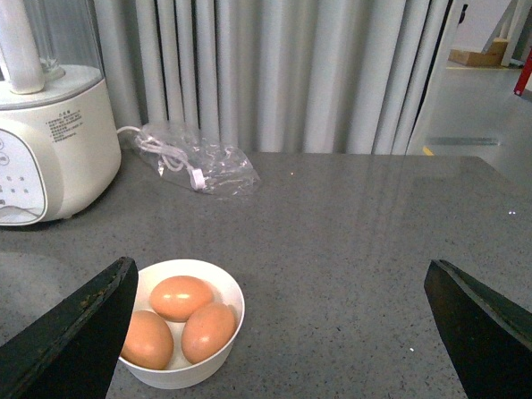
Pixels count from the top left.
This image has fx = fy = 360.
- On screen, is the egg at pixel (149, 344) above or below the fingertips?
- below
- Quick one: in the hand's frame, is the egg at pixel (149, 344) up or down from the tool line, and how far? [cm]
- down: 18.0 centimeters
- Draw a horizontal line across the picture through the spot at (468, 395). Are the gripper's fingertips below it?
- no
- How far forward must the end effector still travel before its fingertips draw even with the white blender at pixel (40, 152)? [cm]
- 29.3 centimeters
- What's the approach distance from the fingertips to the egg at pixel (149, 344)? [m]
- 0.106 meters
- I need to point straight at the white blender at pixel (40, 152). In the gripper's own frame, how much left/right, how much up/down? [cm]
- left: 24.4 centimeters, down: 9.7 centimeters
